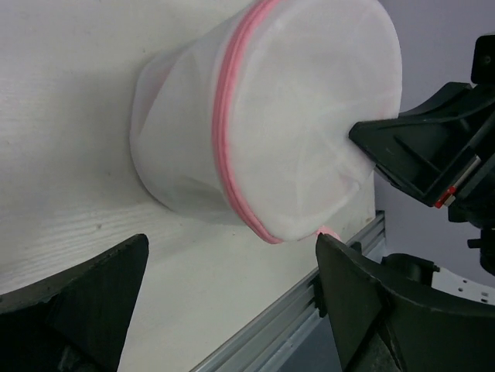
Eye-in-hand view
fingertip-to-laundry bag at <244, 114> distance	63 mm
